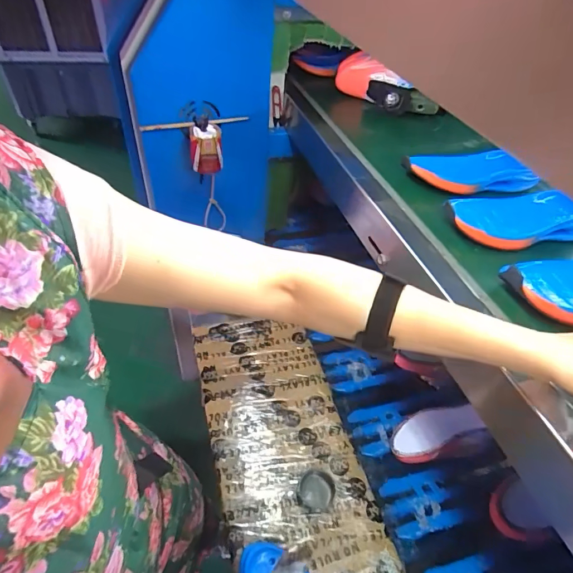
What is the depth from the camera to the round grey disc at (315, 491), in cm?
66.4
